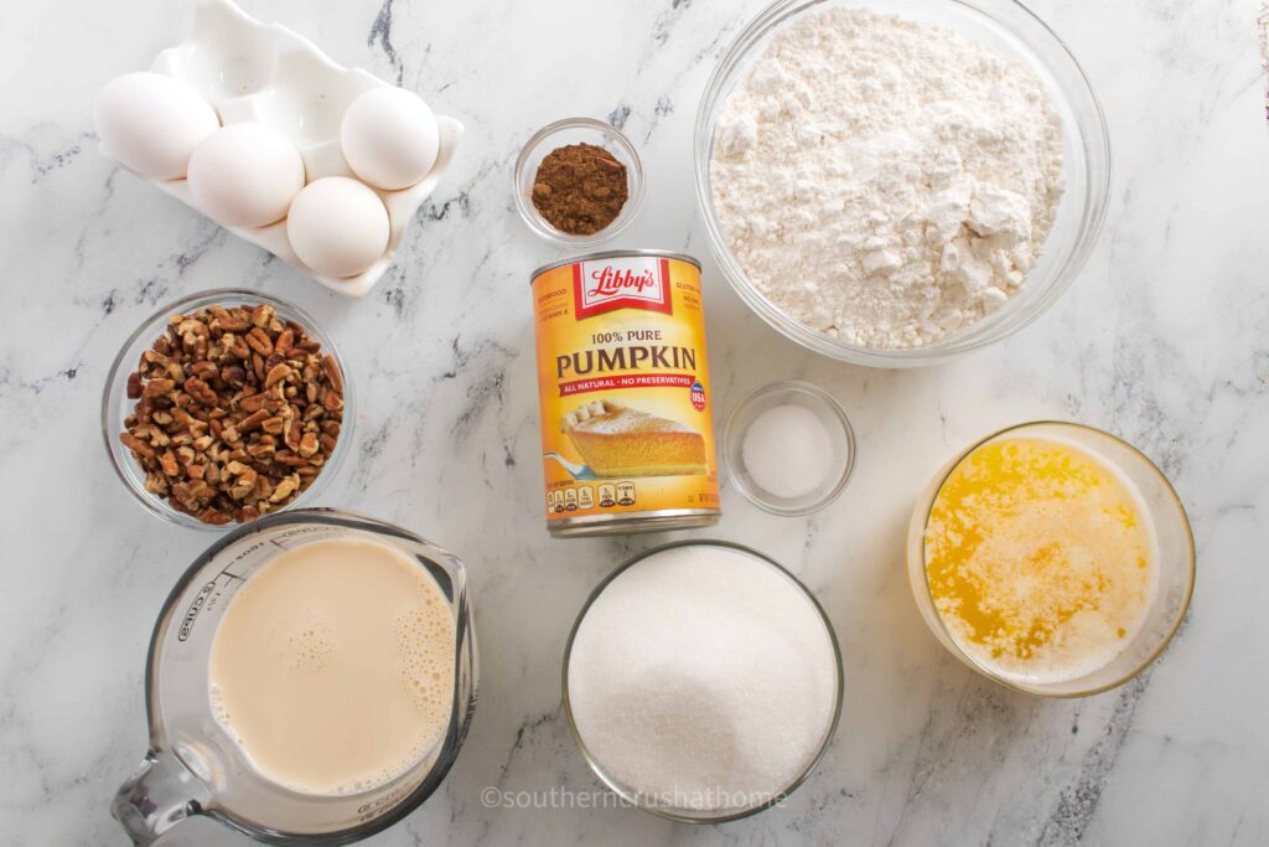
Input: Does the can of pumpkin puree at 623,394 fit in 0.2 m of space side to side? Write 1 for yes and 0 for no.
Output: 1
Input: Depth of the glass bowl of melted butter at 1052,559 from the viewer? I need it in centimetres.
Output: 42.4
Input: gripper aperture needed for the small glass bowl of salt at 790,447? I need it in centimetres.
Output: 6.1
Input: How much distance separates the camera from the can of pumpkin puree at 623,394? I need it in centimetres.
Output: 40.8
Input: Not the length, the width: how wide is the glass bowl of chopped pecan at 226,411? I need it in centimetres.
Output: 10.1
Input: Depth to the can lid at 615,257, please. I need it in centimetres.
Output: 40.9
